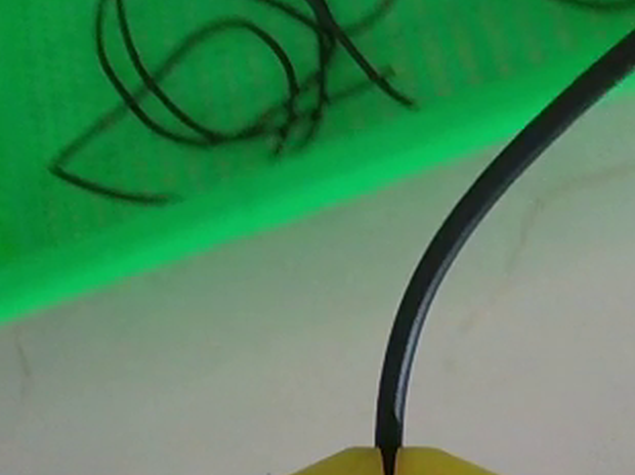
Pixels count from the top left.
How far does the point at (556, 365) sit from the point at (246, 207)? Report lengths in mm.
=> 122 millimeters
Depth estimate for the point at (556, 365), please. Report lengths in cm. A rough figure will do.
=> 26 centimeters
